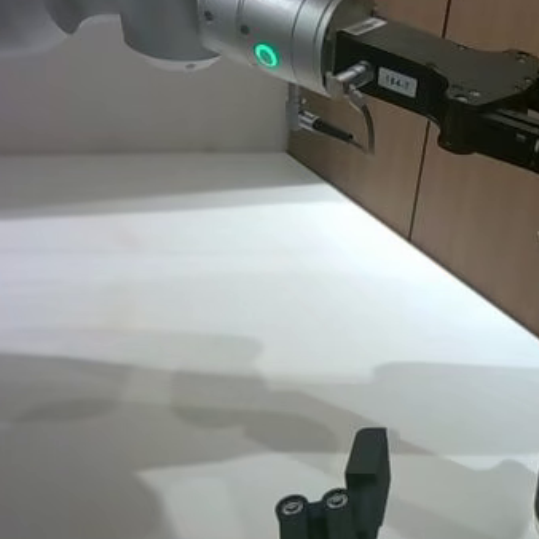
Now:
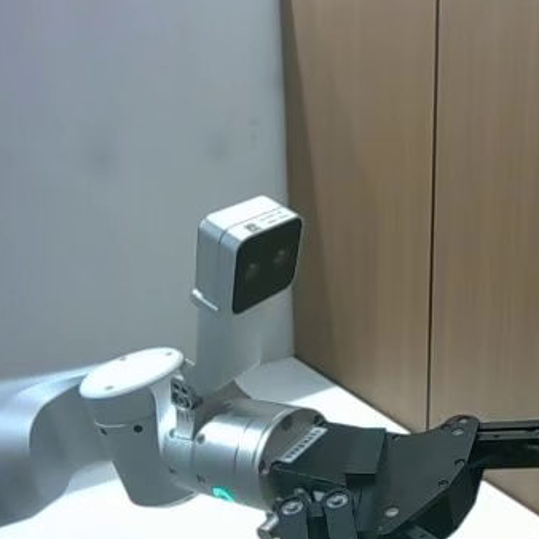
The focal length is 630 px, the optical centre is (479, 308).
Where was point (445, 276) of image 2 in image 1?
hidden
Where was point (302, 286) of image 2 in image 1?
hidden
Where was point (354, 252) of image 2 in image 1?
hidden
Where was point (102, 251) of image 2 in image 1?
out of view
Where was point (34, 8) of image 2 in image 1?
out of view
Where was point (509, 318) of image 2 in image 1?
hidden
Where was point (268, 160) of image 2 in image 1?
out of view
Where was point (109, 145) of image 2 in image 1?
out of view
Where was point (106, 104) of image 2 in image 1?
out of view
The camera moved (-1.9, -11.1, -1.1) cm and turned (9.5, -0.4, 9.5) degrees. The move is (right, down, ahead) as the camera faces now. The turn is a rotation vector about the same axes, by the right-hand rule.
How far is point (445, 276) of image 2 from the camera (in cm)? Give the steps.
Match in image 1: hidden, so can't triangulate
Estimated depth ~ 73.5 cm
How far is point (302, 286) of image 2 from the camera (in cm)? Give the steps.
Match in image 1: hidden, so can't triangulate
Estimated depth ~ 100.8 cm
